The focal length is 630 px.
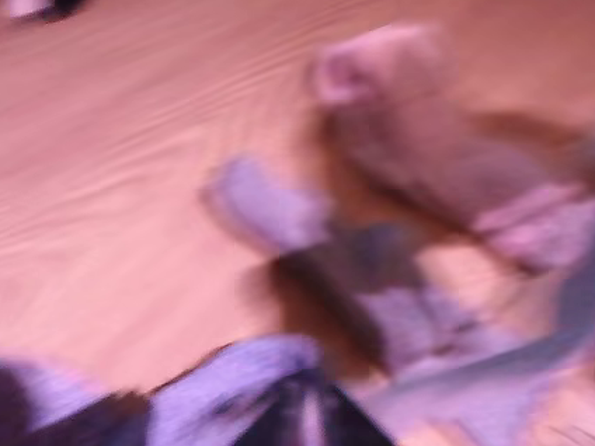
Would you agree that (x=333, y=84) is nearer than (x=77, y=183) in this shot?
No

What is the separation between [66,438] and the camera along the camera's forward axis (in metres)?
0.288

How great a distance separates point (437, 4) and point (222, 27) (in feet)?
0.696

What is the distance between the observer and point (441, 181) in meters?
0.434

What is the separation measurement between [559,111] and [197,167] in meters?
0.330

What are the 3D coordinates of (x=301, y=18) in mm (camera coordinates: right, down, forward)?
(3, -159, 508)

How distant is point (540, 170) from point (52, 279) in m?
0.327

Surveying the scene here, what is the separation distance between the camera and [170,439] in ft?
0.970

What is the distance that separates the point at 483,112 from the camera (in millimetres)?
520

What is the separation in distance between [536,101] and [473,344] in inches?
10.28

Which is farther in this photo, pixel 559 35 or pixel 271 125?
pixel 559 35

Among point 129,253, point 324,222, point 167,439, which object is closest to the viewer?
point 167,439

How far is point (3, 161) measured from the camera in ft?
1.171

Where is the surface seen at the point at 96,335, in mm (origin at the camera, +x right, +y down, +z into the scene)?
(-103, 58, 322)

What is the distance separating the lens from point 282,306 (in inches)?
14.46

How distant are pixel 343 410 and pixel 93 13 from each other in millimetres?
397

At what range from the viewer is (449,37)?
1.834 feet

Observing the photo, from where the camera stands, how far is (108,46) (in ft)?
1.402

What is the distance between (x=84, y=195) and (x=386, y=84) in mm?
211

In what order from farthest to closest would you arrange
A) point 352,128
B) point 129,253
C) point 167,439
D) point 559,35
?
1. point 559,35
2. point 352,128
3. point 129,253
4. point 167,439

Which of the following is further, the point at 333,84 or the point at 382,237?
the point at 333,84

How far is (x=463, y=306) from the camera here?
410 mm

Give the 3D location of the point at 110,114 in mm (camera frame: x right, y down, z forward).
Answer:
(-116, -67, 399)
